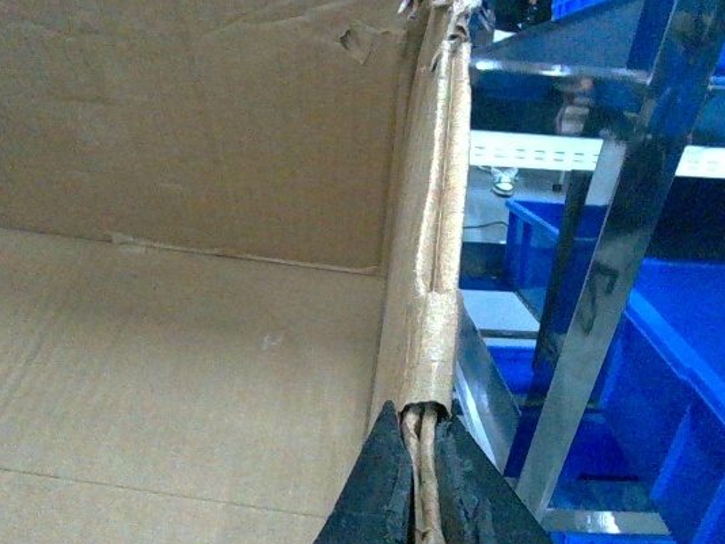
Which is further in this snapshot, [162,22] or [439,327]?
[162,22]

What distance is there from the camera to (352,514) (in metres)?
0.069

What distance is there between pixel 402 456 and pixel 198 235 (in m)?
0.277

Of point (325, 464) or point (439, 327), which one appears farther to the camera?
point (325, 464)

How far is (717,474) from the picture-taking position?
435 millimetres

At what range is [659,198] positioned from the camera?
399 millimetres

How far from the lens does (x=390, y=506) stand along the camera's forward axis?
70mm

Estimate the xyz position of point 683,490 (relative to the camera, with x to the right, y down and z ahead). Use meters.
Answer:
(0.291, 0.198, 0.482)

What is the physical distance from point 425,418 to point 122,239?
0.997ft

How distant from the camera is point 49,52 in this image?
0.240 metres

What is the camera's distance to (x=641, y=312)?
0.537m

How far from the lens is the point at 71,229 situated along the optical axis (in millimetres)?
341

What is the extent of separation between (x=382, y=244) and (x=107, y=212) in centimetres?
16.4

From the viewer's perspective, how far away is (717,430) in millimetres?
429

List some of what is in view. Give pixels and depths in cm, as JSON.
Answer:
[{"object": "post", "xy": [617, 231], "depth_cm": 42.5}]

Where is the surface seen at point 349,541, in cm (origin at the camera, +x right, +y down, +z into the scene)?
(-0.2, 3.3, 6.5)

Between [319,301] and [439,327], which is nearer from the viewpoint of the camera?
[439,327]

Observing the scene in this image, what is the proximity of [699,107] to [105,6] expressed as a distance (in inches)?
12.74
